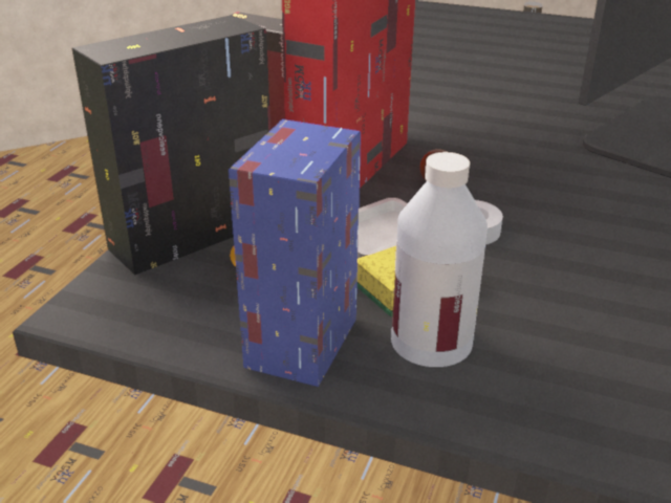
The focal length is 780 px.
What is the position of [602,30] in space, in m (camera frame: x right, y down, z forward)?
(0.234, -0.194, 0.684)

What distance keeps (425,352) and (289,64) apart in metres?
0.32

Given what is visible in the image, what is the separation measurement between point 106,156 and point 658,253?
1.717 ft

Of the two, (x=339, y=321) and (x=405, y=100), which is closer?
(x=339, y=321)

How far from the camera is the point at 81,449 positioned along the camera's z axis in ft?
5.80

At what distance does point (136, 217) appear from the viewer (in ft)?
2.27

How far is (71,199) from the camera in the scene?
2754 millimetres

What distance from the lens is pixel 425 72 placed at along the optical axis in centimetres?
117.9

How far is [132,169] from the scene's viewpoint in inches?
26.28

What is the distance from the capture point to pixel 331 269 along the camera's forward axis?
0.57m

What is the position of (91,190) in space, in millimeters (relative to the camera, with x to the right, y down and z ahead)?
(-880, -221, 2815)

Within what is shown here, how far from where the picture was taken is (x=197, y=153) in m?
0.70

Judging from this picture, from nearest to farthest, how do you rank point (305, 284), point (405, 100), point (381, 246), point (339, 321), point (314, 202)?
point (314, 202) → point (305, 284) → point (339, 321) → point (381, 246) → point (405, 100)

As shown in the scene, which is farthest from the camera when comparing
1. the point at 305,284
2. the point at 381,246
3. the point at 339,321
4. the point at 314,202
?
the point at 381,246

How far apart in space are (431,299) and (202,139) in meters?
0.26

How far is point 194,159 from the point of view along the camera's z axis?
0.70 m

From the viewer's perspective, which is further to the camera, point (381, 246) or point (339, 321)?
point (381, 246)

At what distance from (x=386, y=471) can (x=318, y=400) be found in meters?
1.20

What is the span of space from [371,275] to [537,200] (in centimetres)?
26.4

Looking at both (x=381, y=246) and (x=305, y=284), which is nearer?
(x=305, y=284)

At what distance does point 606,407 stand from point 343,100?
0.38 meters

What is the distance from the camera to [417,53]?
1.25m

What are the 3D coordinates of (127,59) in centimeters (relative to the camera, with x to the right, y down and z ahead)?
(-16.6, -15.4, 62.2)
